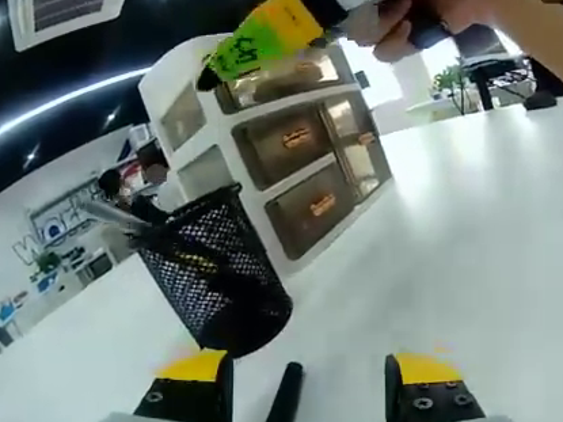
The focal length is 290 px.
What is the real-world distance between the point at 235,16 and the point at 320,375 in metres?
4.118

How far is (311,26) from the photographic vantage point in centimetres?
12.8

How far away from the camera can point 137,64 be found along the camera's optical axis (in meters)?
2.984

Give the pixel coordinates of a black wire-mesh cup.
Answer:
(216, 269)

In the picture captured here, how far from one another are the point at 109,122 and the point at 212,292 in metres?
5.017

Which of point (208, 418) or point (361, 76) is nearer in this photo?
point (208, 418)

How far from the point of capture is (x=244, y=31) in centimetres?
14.0

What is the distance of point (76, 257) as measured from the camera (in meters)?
2.036

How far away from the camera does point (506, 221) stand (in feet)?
0.514

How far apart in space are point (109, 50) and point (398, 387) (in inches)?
139.72

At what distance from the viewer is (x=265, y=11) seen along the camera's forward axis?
5.08 inches

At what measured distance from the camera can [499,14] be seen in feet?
0.432

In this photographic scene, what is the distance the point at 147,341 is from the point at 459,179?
36.1cm

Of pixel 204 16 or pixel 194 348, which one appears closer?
pixel 194 348

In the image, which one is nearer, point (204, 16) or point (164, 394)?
point (164, 394)

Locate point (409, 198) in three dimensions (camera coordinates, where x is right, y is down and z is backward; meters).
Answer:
(0.136, -0.014, -0.286)

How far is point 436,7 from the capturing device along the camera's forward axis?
0.503 feet

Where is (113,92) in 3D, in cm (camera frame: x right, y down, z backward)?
(-250.7, -172.2, -344.0)
